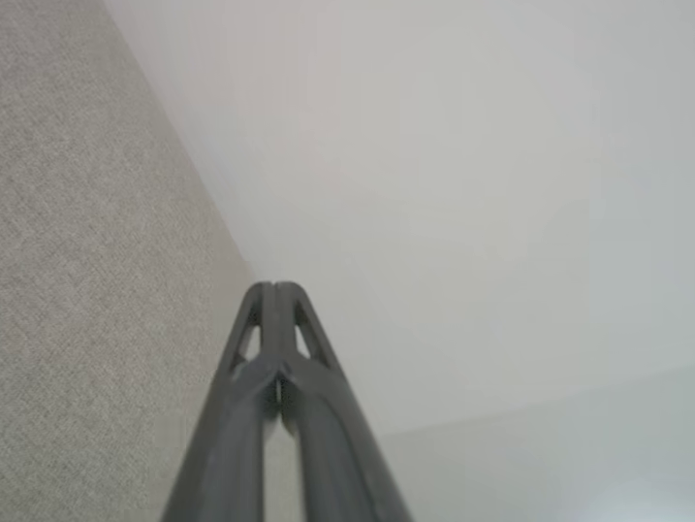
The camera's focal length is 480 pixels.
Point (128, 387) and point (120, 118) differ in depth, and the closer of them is point (128, 387).
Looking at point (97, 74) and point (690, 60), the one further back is point (690, 60).
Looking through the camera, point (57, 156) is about 22.8cm away.
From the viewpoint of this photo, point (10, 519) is 16.0cm away.
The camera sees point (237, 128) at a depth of 57.2cm.
